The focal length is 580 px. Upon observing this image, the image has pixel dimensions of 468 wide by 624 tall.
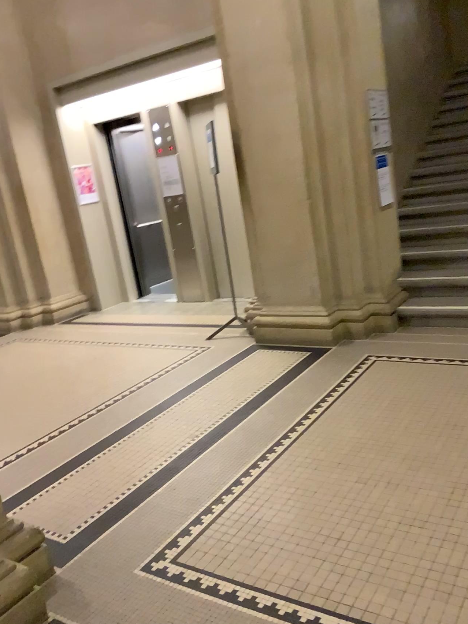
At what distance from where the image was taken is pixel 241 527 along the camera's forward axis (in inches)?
93.9

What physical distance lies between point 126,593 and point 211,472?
84 cm

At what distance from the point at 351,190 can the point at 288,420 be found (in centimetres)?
203

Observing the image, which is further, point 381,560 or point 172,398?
point 172,398

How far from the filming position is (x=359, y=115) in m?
4.36

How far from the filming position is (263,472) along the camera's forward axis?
279 cm

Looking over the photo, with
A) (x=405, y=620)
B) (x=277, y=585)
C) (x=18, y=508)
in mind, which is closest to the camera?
(x=405, y=620)

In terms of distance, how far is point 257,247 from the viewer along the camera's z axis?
15.5 feet

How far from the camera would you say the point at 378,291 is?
4.70m

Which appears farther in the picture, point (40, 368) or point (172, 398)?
point (40, 368)

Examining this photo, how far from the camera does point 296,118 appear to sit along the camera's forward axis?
4.23m

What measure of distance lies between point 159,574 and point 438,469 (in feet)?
4.19

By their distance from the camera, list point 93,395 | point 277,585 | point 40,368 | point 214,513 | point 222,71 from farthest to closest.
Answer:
1. point 40,368
2. point 222,71
3. point 93,395
4. point 214,513
5. point 277,585

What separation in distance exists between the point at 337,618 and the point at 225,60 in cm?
399

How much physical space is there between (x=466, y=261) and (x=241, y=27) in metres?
2.61

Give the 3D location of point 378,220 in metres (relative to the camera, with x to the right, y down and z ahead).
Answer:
(1.14, -0.73, 4.62)

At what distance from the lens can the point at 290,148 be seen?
4.29 m

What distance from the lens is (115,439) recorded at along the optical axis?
11.2 feet

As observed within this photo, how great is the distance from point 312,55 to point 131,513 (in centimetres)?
336

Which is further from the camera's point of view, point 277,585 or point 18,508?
point 18,508

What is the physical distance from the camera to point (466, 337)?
13.5 ft

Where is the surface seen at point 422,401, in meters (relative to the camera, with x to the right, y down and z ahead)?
(1.06, 0.50, 3.28)

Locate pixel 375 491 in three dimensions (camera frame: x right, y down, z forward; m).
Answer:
(0.60, 0.76, 2.48)
